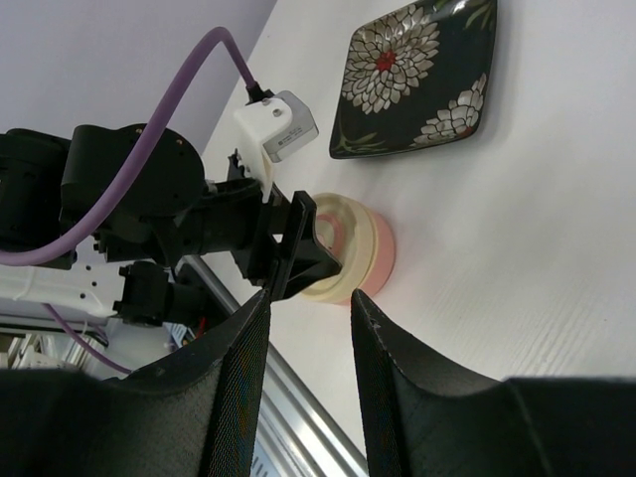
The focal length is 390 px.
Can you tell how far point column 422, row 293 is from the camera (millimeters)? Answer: 387 mm
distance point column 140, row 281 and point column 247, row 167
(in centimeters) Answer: 31.8 cm
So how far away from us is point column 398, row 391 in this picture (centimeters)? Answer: 6.3 cm
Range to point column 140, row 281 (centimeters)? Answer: 53.1 cm
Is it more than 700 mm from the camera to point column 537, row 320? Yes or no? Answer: no
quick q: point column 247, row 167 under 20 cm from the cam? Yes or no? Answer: no
